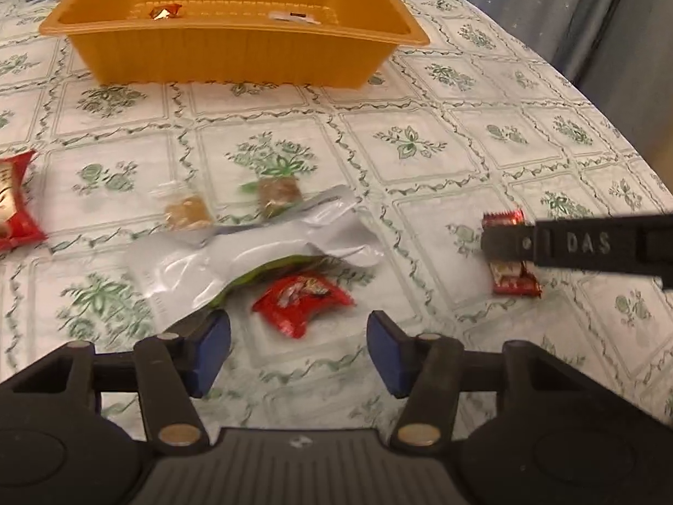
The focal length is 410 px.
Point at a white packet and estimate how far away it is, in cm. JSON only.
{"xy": [178, 269], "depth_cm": 18.3}
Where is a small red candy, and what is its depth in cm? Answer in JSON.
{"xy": [293, 298], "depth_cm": 17.0}
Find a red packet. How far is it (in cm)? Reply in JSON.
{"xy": [4, 224], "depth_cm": 16.4}
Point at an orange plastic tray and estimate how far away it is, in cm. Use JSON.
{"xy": [223, 36], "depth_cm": 24.7}
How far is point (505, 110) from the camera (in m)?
0.330
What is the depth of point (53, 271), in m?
0.175
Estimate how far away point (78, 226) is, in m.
0.195
